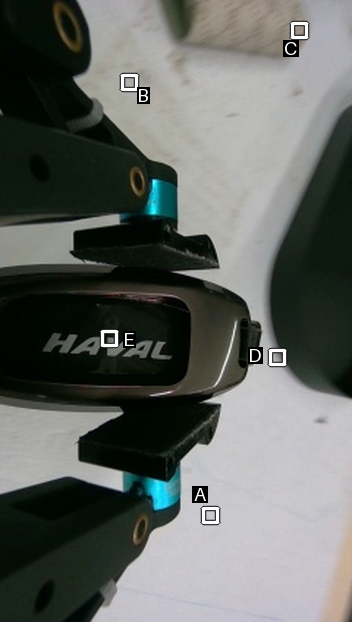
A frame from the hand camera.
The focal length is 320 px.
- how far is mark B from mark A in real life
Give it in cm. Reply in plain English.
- Somewhere around 26.4 cm.
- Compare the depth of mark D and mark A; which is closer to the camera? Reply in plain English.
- I'd say mark A.
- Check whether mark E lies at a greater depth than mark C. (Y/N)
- N
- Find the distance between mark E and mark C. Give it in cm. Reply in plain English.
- 26.7 cm
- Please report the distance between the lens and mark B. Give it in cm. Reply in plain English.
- It's about 17.9 cm away.
